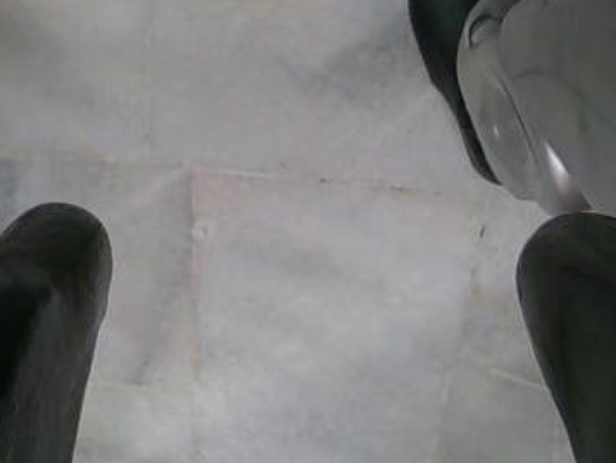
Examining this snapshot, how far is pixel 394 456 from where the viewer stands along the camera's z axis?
0.692 m

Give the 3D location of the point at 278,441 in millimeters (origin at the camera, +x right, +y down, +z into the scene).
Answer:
(-29, 210, 699)

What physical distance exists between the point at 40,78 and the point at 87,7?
7.6 centimetres

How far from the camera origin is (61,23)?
574mm

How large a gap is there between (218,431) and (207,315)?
129mm

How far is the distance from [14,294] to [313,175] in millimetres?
536

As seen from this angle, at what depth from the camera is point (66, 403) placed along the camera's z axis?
0.080 m

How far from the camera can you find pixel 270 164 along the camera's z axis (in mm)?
604

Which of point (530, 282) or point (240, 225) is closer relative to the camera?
point (530, 282)

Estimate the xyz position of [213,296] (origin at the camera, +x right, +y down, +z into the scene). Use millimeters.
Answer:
(-89, 61, 650)

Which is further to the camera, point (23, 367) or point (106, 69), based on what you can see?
point (106, 69)

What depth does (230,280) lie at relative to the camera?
0.644m

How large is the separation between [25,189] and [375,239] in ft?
1.063

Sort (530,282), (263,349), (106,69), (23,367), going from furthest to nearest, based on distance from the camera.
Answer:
(263,349) > (106,69) > (530,282) > (23,367)

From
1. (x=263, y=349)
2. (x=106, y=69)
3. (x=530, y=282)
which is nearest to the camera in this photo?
(x=530, y=282)

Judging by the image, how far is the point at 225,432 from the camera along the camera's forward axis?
70.1cm

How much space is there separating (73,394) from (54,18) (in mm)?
561

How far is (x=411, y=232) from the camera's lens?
0.615 m

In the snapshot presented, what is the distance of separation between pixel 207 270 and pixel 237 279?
0.028 m

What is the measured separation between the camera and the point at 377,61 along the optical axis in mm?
567

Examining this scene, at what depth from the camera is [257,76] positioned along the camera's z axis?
22.81 inches

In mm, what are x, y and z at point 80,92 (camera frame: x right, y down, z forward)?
(-198, -121, 594)

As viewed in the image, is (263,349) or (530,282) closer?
(530,282)
